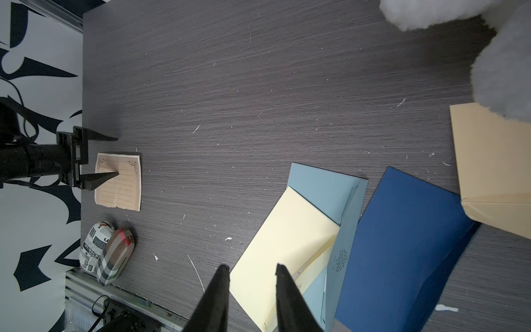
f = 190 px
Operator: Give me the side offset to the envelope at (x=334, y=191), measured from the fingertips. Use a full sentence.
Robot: The side offset from the fingertips to the envelope at (x=334, y=191) works out to 11.5 centimeters right.
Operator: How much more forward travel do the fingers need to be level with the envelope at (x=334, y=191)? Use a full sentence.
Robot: Depth-wise, along the approach, the envelope at (x=334, y=191) lies in front of the fingers by 16.9 centimeters.
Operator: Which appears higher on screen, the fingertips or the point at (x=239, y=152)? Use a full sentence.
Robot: In the picture, the point at (x=239, y=152) appears higher than the fingertips.
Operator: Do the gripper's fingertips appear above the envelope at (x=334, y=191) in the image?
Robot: No.
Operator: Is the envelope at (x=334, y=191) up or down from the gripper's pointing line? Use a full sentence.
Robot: To aim directly at the envelope at (x=334, y=191), the end effector must shift, in its own frame, down.
